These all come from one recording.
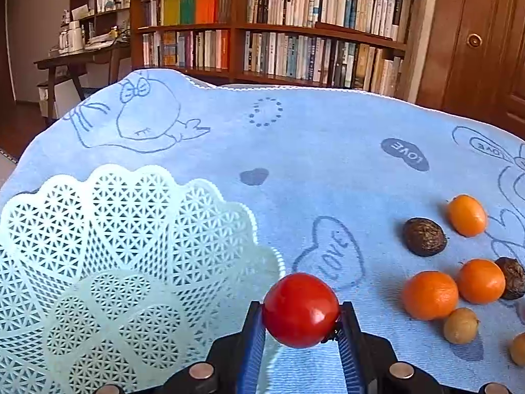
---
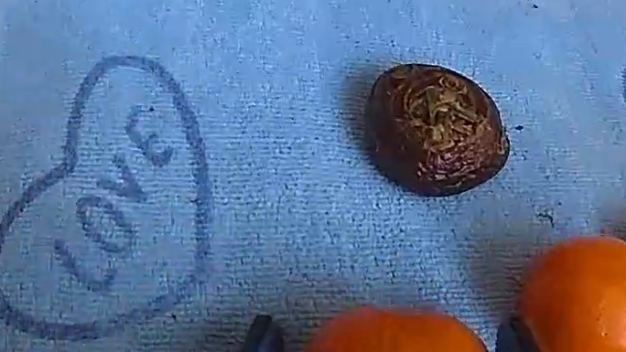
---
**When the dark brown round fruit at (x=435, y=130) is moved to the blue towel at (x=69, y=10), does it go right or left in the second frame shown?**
left

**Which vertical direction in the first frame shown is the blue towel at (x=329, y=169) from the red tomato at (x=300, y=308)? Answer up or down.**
up

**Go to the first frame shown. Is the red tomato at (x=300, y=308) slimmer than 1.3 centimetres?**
nope

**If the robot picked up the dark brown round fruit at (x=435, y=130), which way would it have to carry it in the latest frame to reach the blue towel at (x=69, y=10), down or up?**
up

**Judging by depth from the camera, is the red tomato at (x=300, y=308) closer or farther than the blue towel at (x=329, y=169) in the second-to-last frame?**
closer

